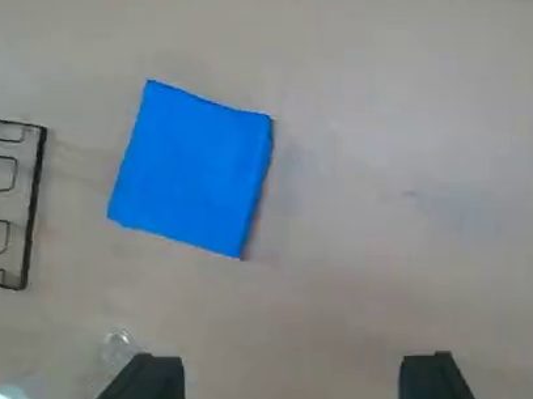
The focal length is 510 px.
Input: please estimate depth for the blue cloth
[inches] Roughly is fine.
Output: Approximately 26 inches.
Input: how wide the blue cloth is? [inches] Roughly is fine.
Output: I'd put it at 7 inches.
